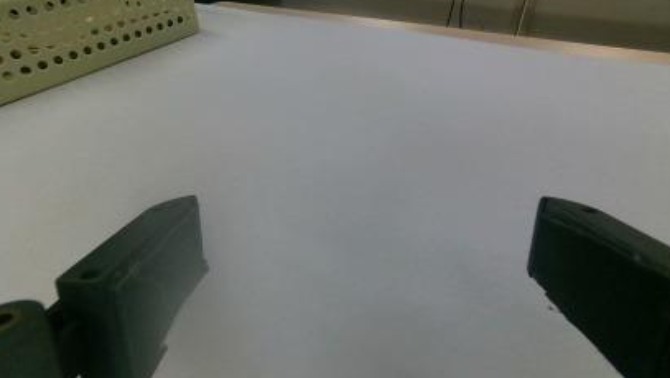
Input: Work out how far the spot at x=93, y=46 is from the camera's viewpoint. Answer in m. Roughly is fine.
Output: Estimated at 0.37 metres.
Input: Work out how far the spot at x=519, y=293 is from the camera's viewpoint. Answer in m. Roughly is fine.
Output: Estimated at 0.16 metres.
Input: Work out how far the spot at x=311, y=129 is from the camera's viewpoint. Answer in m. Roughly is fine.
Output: Estimated at 0.27 metres.
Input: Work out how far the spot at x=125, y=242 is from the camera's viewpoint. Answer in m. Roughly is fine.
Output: Estimated at 0.07 metres.
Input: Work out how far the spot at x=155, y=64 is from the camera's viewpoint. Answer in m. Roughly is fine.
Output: Estimated at 0.39 metres.
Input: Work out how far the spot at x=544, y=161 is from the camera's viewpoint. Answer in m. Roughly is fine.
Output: Estimated at 0.23 metres.
